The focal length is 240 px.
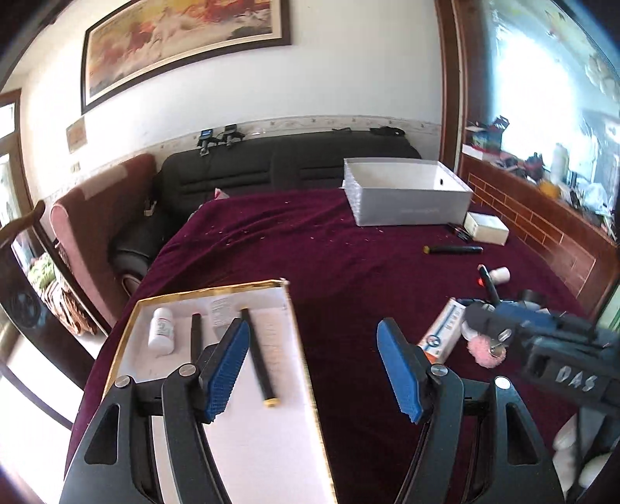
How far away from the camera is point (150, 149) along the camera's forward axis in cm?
137.1

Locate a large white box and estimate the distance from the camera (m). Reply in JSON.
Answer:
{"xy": [407, 198], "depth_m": 0.457}

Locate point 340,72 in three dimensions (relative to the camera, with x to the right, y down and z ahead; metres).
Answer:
(0.201, -1.321, 1.261)

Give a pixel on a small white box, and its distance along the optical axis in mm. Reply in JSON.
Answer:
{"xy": [486, 227], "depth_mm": 430}

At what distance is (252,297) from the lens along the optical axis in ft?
1.026

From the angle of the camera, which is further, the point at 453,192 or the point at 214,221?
the point at 214,221

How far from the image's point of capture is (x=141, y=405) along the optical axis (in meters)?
0.056

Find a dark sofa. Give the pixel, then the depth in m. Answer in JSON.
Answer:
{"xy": [240, 171], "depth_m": 1.362}

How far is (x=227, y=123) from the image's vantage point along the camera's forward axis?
1388mm

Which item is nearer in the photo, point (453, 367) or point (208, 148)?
point (453, 367)

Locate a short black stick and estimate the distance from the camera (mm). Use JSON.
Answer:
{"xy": [197, 333], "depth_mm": 271}

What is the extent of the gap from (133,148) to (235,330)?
6.776ft

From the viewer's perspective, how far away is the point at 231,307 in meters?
0.285

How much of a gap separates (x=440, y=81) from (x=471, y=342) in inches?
79.48

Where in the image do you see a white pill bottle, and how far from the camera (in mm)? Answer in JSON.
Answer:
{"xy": [162, 330], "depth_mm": 250}

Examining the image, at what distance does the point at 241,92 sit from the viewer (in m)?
1.283

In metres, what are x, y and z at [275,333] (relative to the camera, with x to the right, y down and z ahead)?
(-0.044, 0.090, 0.286)

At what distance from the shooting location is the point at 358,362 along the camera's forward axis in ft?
0.823

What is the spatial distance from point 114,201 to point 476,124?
2096 mm

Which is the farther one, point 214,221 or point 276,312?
point 214,221

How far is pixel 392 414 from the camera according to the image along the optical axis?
19.3 centimetres

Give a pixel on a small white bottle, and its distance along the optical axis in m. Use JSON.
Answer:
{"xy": [500, 274], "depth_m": 0.321}

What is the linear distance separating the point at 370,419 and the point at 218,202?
0.676 metres
